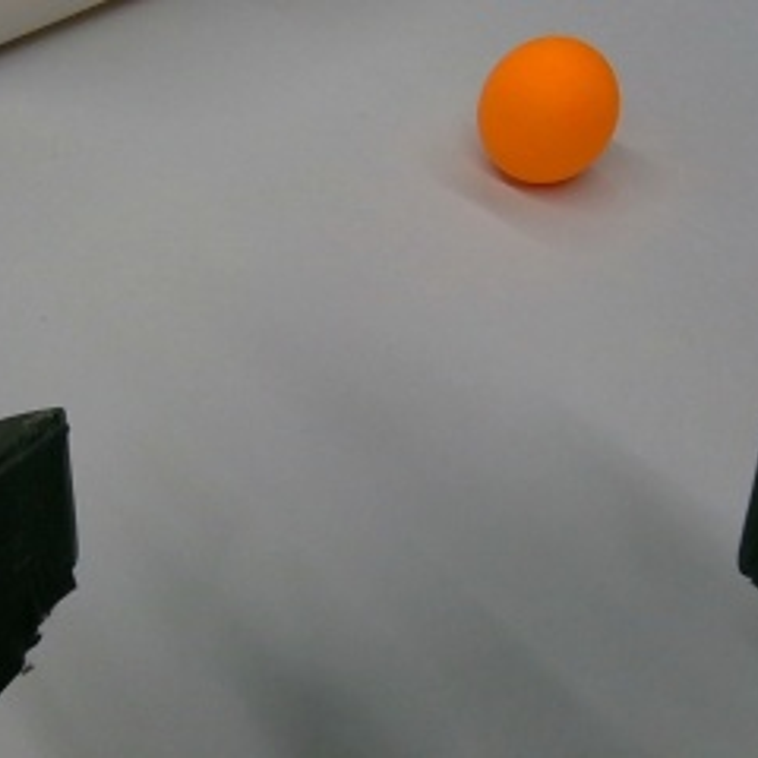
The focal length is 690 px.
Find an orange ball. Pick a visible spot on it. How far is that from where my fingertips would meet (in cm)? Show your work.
Where the fingertips would meet: at (391, 418), depth ≈ 11.2 cm
Orange ball: at (547, 105), depth ≈ 18.7 cm
Ahead = object depth − fingertip depth = 18.7 − 11.2 = 7.5 cm
Right of the fingertips ≈ 4.9 cm
Down from the fingertips ≈ -8.1 cm
Straight-line distance = √(ahead² + right² + down²) = √(7.5² + 4.9² + (-8.1)²) = 12.1 cm
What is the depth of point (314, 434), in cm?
15.9
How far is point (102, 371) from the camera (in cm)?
17.3
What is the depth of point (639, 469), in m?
0.151
